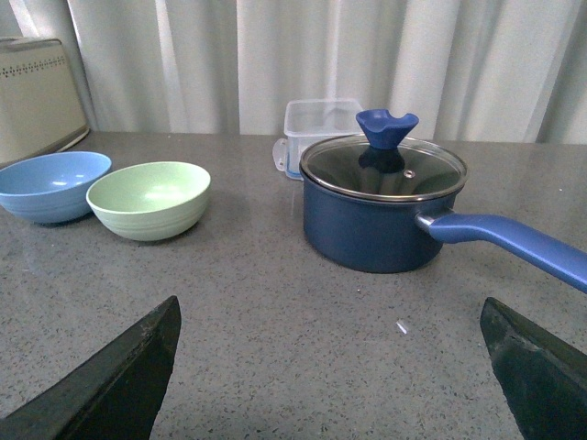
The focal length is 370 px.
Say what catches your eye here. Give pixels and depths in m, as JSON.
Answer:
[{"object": "dark navy pot", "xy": [382, 206], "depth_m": 0.322}]

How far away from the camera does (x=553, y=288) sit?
1.145ft

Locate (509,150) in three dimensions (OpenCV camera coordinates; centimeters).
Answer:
(40.7, -13.9, 68.5)

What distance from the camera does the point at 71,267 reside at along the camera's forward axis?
378mm

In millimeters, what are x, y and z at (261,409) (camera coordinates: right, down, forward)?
(-22, 125, 245)

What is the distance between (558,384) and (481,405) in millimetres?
208

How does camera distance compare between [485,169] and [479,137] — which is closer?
[485,169]

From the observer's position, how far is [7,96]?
0.560 meters

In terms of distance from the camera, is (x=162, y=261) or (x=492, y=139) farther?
(x=492, y=139)

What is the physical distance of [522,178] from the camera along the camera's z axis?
57.6 cm

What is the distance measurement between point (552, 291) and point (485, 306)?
317 mm

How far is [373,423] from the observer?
0.236 meters

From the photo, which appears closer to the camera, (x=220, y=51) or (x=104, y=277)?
(x=104, y=277)

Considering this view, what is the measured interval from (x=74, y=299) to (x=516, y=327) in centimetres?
36.2

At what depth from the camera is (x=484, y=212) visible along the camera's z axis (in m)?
0.483

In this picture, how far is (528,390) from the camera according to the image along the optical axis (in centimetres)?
8.2

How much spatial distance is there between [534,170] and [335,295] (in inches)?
18.71

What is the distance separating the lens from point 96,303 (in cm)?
33.2
